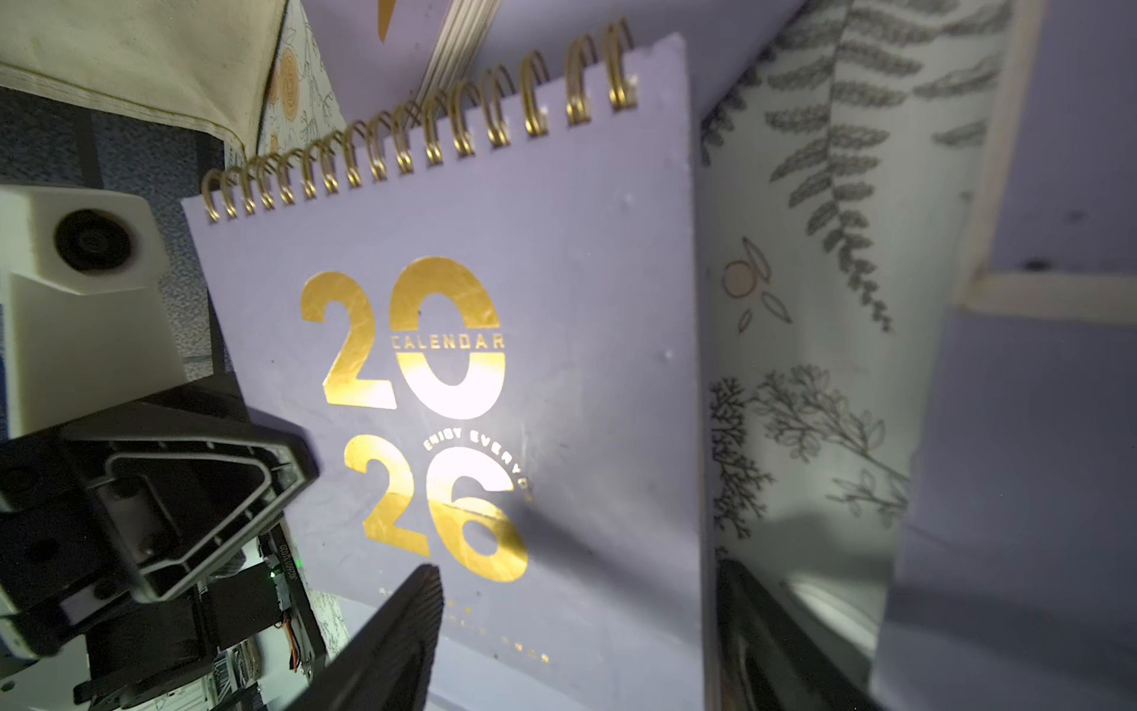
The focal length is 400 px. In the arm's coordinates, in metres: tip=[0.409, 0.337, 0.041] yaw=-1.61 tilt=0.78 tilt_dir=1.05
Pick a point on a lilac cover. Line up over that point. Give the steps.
Lilac cover: at (566, 213)
Going straight down, the gripper lands at: (578, 584)
Error right in the image ≈ 0.006 m (measured parallel to the ground, though from here the point appears left of the landing spot)
Error up in the image ≈ 0.078 m
Image right, in the arm's axes = (cos(yaw), sin(yaw)) = (cos(-1.61), sin(-1.61)) = (-0.039, -0.999)
Image up, in the arm's axes = (-sin(yaw), cos(yaw)) = (0.999, -0.039)
Move = error right * image right + error up * image up = 0.006 * (-0.039, -0.999) + 0.078 * (0.999, -0.039) = (0.078, -0.009) m
Goal = tip + move = (0.409, 0.337) + (0.078, -0.009) = (0.487, 0.328) m
Distance to move = sqrt(0.078^2 + (-0.009)^2) = 0.079 m
Lined up to begin with (within 0.02 m)? 0.079 >= 0.02, so no
